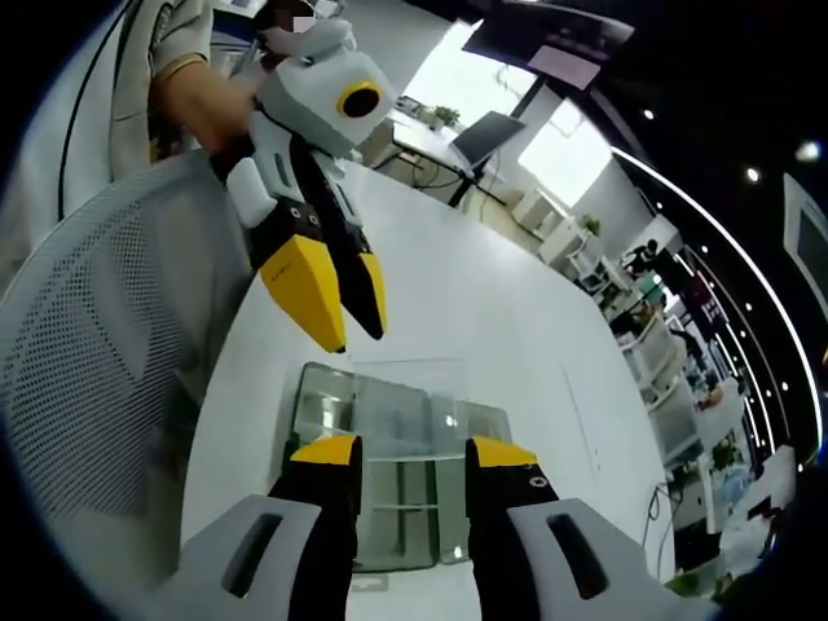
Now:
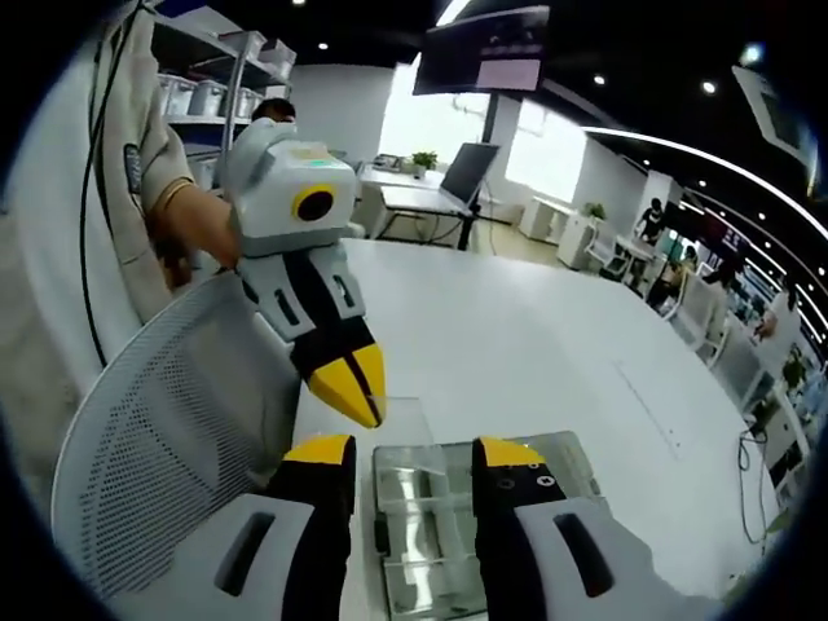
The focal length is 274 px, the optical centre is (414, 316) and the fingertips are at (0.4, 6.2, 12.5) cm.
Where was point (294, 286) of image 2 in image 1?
[293, 167]
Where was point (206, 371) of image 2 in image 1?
[162, 248]
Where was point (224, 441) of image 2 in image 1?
[159, 331]
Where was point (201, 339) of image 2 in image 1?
[167, 210]
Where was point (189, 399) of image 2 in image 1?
[135, 272]
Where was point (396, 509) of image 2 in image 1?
[311, 433]
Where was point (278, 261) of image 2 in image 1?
[286, 138]
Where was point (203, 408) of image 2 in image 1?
[147, 287]
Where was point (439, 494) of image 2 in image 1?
[357, 430]
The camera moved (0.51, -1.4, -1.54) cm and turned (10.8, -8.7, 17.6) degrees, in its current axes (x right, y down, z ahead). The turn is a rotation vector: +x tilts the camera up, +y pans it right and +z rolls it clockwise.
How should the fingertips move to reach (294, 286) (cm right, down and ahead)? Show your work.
In image 1: (293, 167)
Lens distortion: too large to triangulate
Depth by eye ≈ 16.8 cm
Right of the camera ≈ -8.0 cm
Down from the camera ≈ -2.0 cm
From the fingertips = (right, down, depth) − fingertips = (-8.0, -2.0, 16.8) − (0.4, 6.2, 12.5) = (-8.4, -8.2, 4.3) cm
Between the fingers? no
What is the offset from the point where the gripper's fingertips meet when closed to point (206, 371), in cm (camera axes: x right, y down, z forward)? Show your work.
In image 1: (162, 248)
Lens distortion: too large to triangulate
Depth by eye ≈ 19.0 cm
Right of the camera ≈ -18.7 cm
Down from the camera ≈ 5.0 cm
From the fingertips = (right, down, depth) − fingertips = (-18.7, 5.0, 19.0) − (0.4, 6.2, 12.5) = (-19.1, -1.2, 6.5) cm
Between the fingers? no
